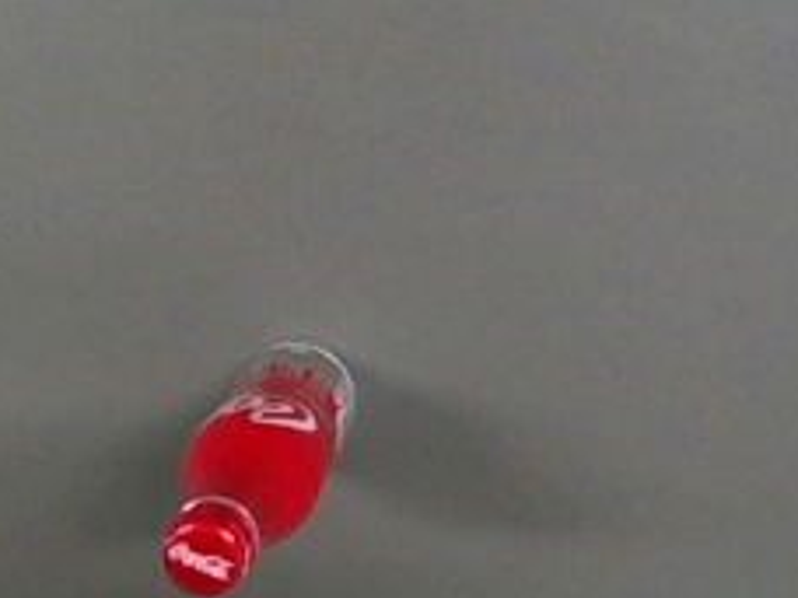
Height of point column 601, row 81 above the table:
0 centimetres
